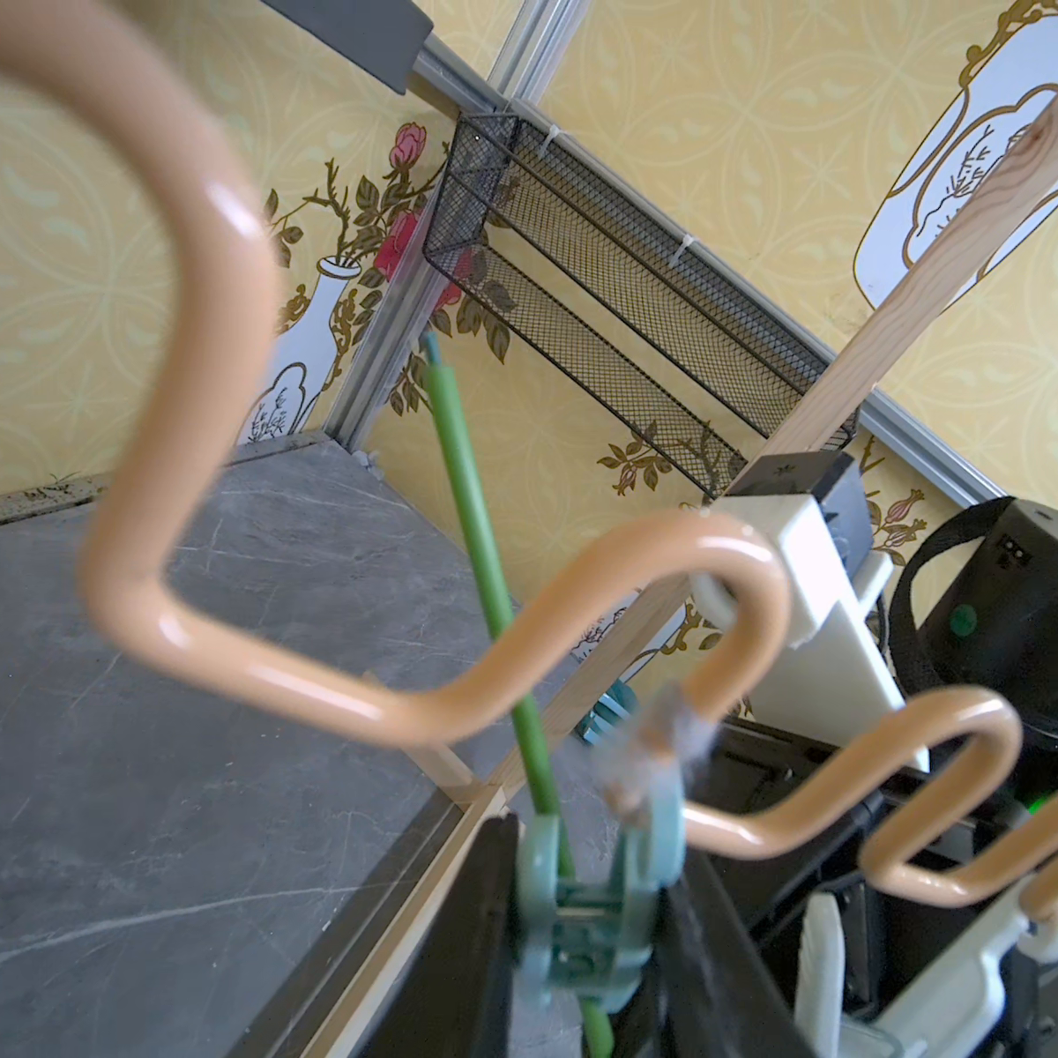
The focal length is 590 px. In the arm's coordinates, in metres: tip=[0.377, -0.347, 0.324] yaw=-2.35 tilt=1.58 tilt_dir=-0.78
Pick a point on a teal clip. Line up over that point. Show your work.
Teal clip: at (560, 909)
Where the gripper would land: (573, 846)
Gap right in the image ~ -0.006 m
Gap up in the image ~ -0.014 m
Image right, in the arm's axes = (cos(yaw), sin(yaw)) = (cos(-2.35), sin(-2.35)) = (-0.703, -0.711)
Image up, in the arm's axes = (-sin(yaw), cos(yaw)) = (0.711, -0.703)
Move = gap right * image right + gap up * image up = -0.006 * (-0.703, -0.711) + (-0.014) * (0.711, -0.703) = (-0.006, 0.014) m
New position = tip + move = (0.377, -0.347) + (-0.006, 0.014) = (0.371, -0.333) m
Length of the move = sqrt((-0.006)**2 + 0.014**2) = 0.015 m
Lined up already (within 0.02 m)? 0.015 < 0.02, so yes
